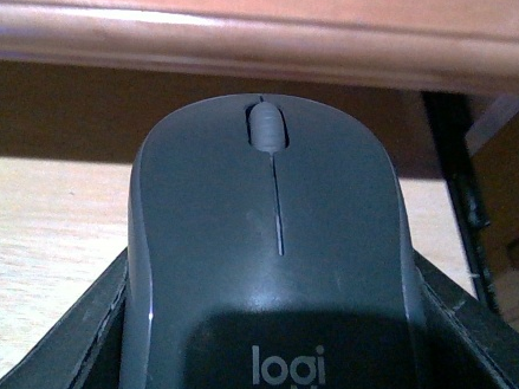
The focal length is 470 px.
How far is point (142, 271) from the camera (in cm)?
8.0
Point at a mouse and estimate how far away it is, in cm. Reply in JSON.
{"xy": [276, 313], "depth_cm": 7.4}
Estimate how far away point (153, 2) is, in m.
0.138
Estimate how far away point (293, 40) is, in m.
0.136
